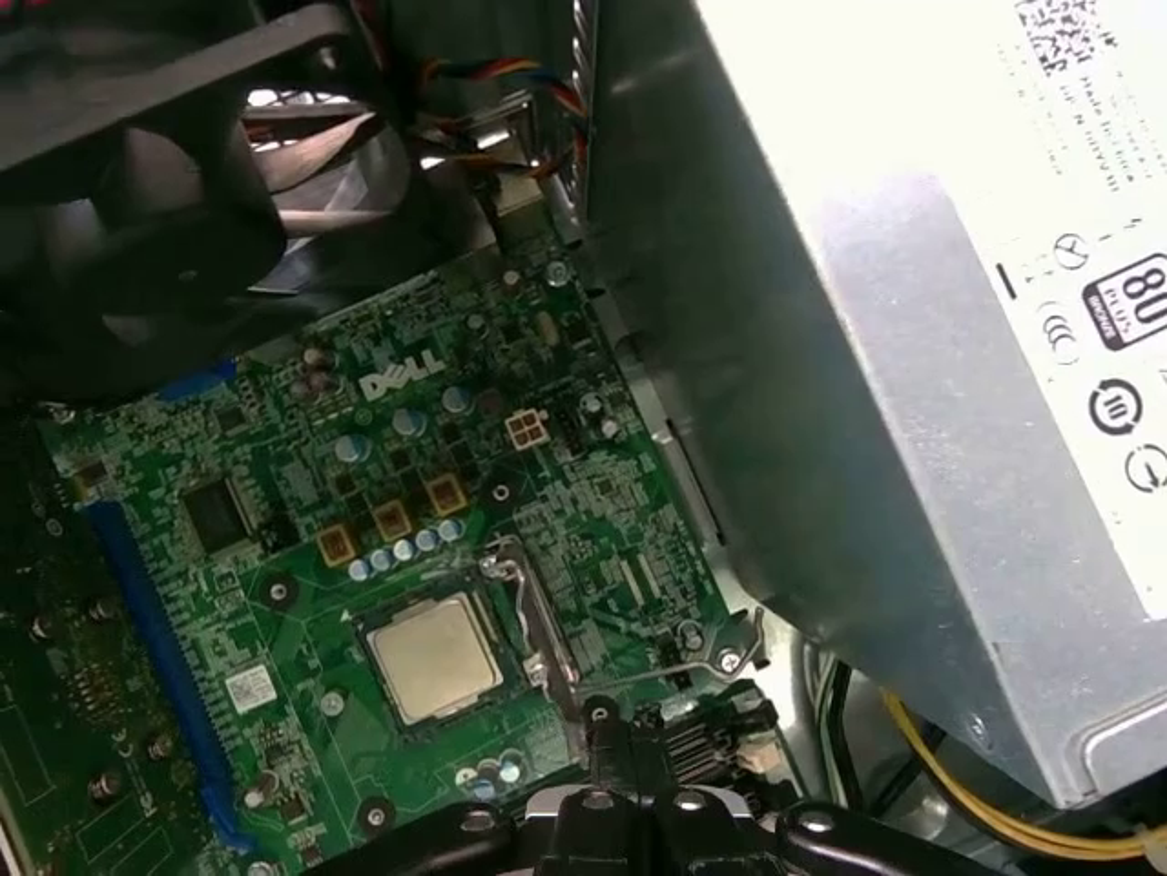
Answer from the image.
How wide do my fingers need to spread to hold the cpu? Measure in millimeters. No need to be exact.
For the cpu, the width is 33 mm.
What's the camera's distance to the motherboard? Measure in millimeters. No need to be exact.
Looking through the camera, the motherboard is about 220 mm away.
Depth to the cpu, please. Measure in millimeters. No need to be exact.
The cpu is at a depth of 217 mm.
